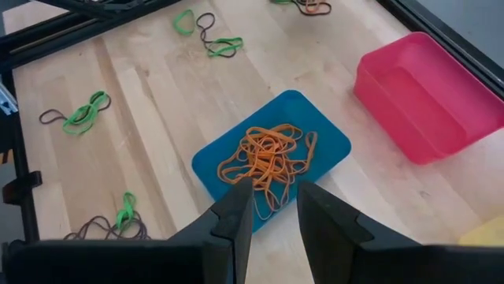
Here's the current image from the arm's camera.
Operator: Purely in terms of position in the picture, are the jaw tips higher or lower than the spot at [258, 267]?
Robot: higher
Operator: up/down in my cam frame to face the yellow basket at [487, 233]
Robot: down
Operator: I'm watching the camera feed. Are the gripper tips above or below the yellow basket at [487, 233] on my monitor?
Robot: above
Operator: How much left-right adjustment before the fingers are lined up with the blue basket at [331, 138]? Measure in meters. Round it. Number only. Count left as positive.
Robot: -0.10
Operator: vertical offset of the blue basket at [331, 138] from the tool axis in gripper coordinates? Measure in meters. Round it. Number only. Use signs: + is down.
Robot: 0.07
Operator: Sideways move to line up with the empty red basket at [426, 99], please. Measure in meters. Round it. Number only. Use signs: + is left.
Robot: -0.28
